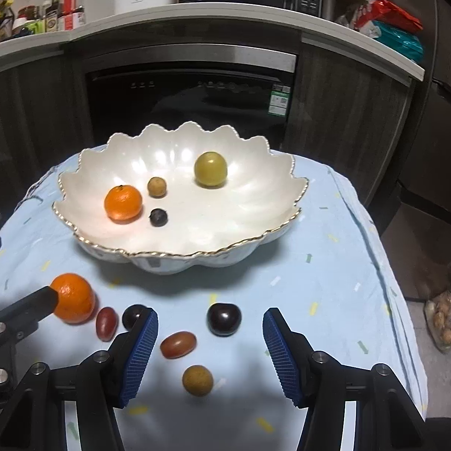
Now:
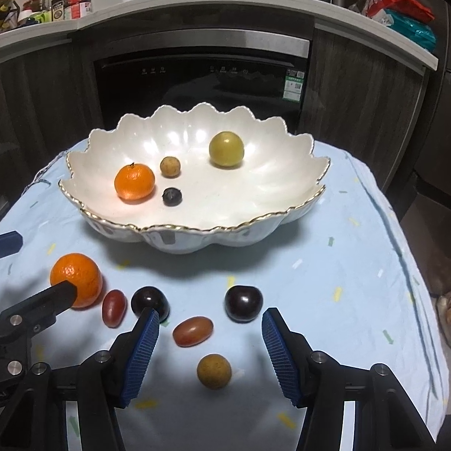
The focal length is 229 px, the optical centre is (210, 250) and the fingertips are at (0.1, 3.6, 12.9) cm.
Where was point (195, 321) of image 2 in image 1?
[180, 335]
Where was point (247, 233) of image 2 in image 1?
[226, 256]
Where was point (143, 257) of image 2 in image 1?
[132, 276]
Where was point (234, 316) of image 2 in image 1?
[216, 330]
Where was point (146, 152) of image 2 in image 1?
[135, 172]
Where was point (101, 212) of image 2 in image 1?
[92, 233]
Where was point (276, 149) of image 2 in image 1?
[259, 168]
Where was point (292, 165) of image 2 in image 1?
[273, 184]
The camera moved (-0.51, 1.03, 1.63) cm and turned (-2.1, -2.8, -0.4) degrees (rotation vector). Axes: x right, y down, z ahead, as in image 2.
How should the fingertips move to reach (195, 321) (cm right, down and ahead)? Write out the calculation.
Same point in image 1: (180, 335)
Lens distortion: small
Without the rotation = (180, 335) rotated by (2.1, 2.8, 0.4) degrees = (191, 325)
Shift in x = 191 − 195 = -4 px, too small to triangulate
Depth ≈ 15.0 cm
Right of the camera ≈ -1.0 cm
Down from the camera ≈ 4.8 cm
Offset = (right, down, depth) − fingertips = (-1.0, 4.8, 15.0) − (0.1, 3.6, 12.9) = (-1.1, 1.2, 2.1) cm
Would closing now pinch that exact spot? no
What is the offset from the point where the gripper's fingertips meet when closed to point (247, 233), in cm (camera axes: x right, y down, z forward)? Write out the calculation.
Same point in image 1: (226, 256)
Lens distortion: small
Without the rotation = (226, 256) rotated by (2.1, 2.8, 0.4) degrees = (237, 248)
Shift in y = 248 − 233 = 15 px
Pixels from centre = 248 − 250 = -2 px
Depth = (focal length × move down − pixels from centre × move ahead) / shift = (229 × 1.03 − (-2) × 1.63) / 15 = (235.87 − (-3.26)) / 15 = 239.13 / 15 = 15.9 cm
Right of the camera = (x − centre x) × depth / focal length = (247 − 210) × 15.9 / 229 = 2.6 cm
Down from the camera = (y − centre y) × depth / focal length = (233 − 250) × 15.9 / 229 = -1.2 cm
Offset = (right, down, depth) − fingertips = (2.6, -1.2, 15.9) − (0.1, 3.6, 12.9) = (2.5, -4.8, 3.0) cm
Would closing now pinch that exact spot? no
